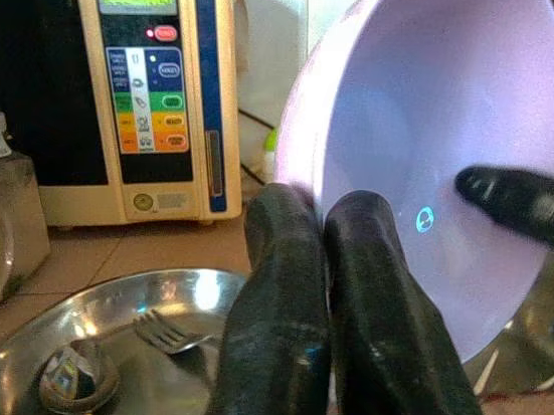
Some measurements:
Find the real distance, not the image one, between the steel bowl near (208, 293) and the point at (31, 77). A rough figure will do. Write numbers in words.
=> two hundred sixty-six millimetres
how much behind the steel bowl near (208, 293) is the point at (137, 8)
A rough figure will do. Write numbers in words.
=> fifty-seven millimetres
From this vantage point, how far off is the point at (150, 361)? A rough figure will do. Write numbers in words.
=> two hundred seventy-two millimetres
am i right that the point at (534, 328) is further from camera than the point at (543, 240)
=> yes
